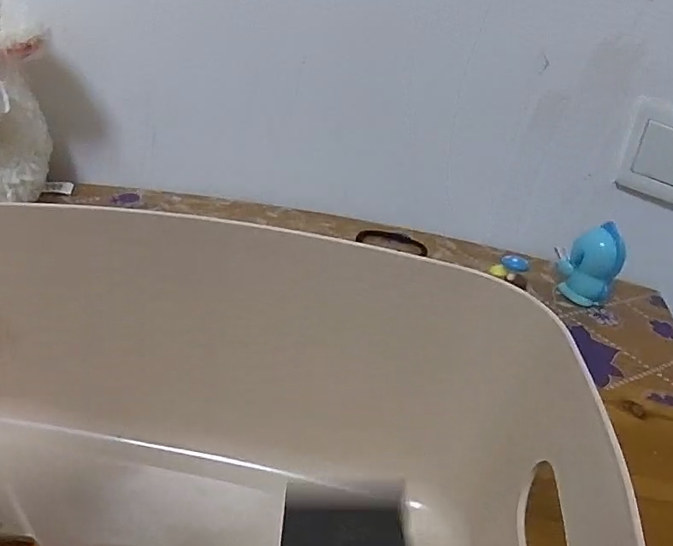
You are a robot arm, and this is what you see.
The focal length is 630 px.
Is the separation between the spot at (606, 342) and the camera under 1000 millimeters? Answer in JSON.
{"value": true}
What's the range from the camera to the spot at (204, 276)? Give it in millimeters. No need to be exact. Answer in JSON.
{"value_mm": 251}
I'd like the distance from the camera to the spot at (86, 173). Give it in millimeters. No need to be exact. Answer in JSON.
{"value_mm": 589}
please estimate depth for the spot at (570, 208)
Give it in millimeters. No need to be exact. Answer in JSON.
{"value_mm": 547}
